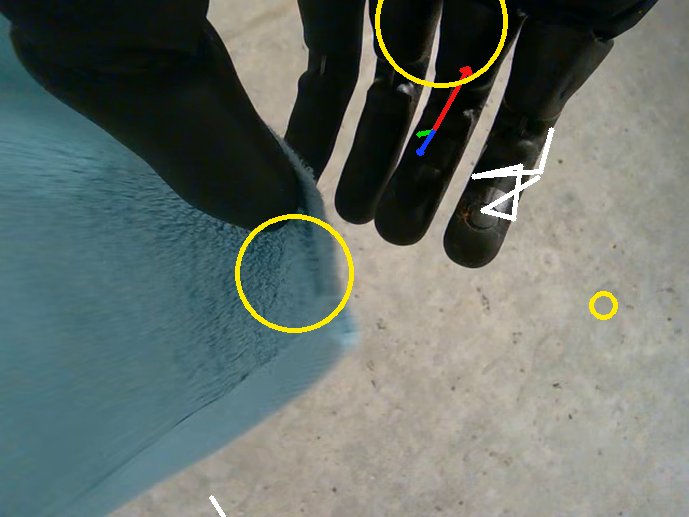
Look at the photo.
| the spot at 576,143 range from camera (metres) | 0.706 |
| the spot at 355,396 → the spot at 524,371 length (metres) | 0.259 |
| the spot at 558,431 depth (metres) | 0.616 |
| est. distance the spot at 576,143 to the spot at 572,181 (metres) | 0.069 |
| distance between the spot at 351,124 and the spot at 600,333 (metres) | 0.503 |
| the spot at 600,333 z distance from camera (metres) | 0.658 |
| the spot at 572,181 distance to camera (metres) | 0.693 |
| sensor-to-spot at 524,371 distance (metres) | 0.622 |
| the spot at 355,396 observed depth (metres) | 0.563 |
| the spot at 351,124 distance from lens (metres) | 0.632 |
